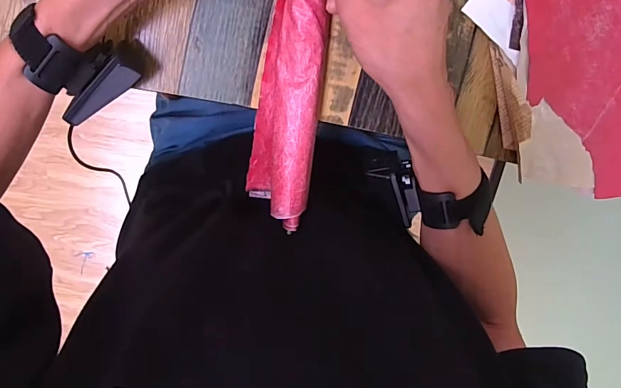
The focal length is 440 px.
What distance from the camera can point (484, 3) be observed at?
31.5 cm

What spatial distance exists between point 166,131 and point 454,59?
1.101 feet

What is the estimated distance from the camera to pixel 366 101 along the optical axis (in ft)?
1.119

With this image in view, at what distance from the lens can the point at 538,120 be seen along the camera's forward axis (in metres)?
0.360

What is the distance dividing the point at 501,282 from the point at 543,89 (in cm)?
17.7

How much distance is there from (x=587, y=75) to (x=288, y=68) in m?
0.283

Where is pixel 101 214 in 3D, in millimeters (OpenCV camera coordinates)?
(-550, 56, 1069)

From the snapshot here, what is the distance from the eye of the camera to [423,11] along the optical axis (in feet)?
0.798

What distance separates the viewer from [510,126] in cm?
35.5

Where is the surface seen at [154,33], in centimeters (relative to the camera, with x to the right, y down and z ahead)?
(-11.8, -11.8, 29.9)

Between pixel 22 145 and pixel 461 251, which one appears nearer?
pixel 22 145

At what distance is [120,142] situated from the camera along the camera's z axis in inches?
39.96

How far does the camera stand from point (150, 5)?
0.291m

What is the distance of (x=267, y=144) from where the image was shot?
1.121ft

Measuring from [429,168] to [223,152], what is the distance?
24.6 centimetres

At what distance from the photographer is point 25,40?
0.211 m

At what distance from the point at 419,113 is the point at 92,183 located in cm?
99.2

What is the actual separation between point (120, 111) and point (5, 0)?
2.391ft

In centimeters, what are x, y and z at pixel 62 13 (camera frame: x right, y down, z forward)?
(-14.5, -10.2, 21.0)
